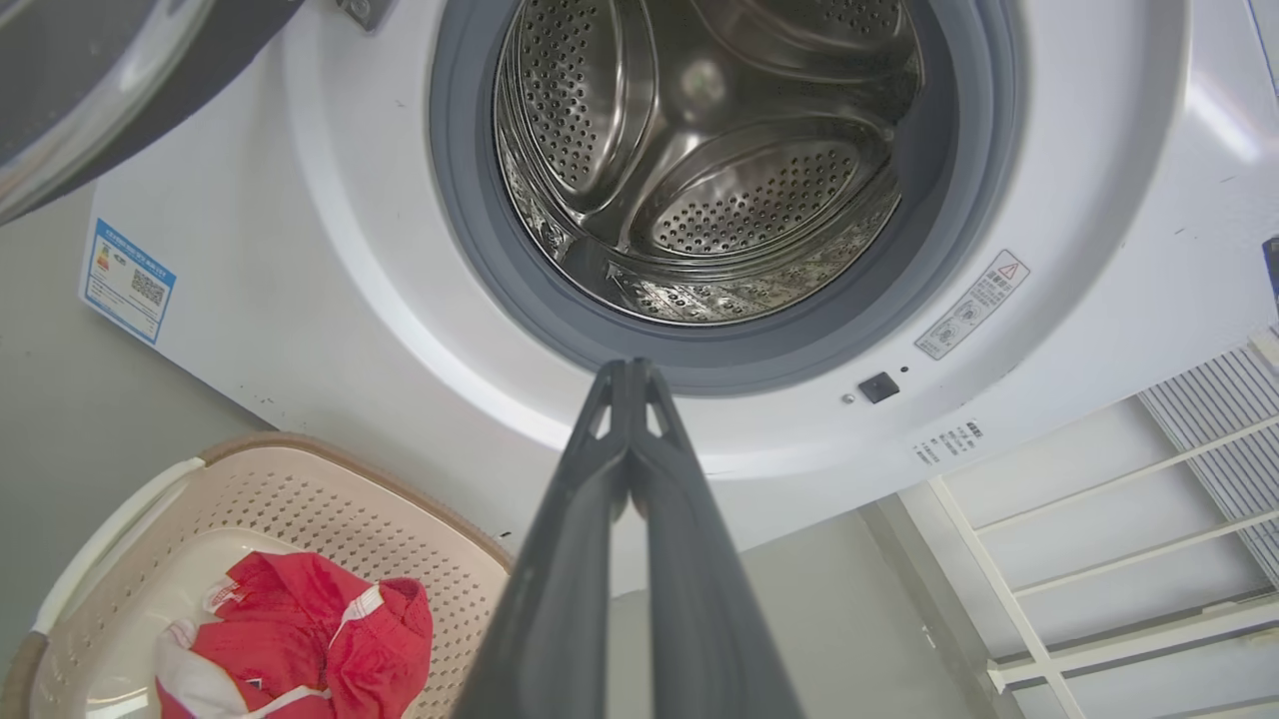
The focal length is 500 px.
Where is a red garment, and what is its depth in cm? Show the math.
Position in the image: (317, 640)
Endpoints: (162, 635), (431, 635)
Apparent size = 431 − 162 = 269 px
True size ≈ 19.6 cm
Depth = focal length × true size ÷ apparent size = 500 × 19.6 ÷ 269 = 36.4 cm
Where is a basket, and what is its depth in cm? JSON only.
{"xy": [273, 495], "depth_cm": 40.7}
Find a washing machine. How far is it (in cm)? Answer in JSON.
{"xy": [899, 208], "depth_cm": 33.9}
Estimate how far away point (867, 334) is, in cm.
34.6
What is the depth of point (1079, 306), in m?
0.294
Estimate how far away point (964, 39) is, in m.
0.240
